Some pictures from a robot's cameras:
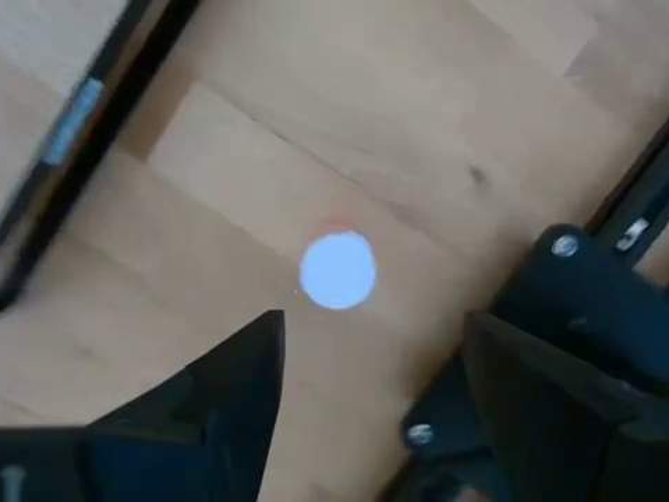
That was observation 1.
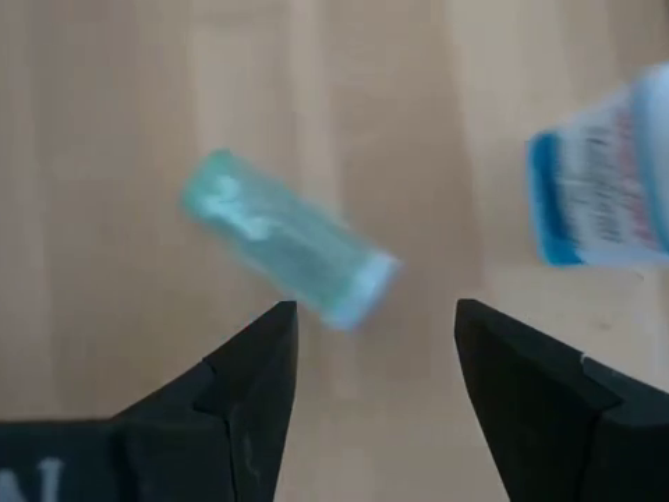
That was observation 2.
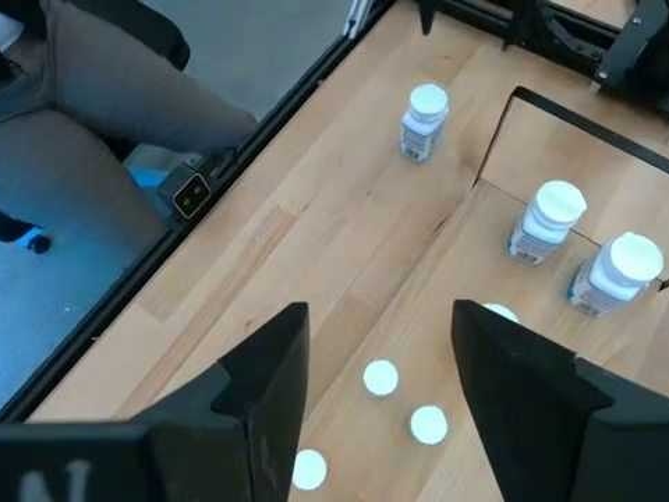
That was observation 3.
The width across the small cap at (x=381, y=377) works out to 3 centimeters.
